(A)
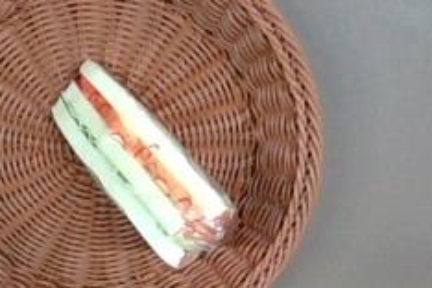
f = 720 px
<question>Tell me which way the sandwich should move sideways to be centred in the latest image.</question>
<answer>Right.</answer>
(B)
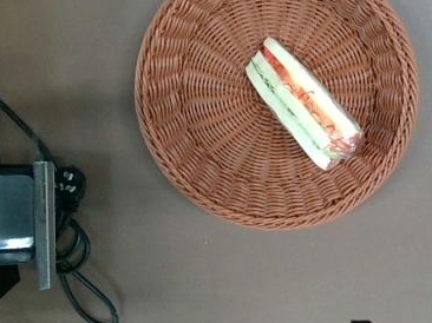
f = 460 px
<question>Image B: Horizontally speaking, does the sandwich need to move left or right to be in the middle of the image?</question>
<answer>Left.</answer>
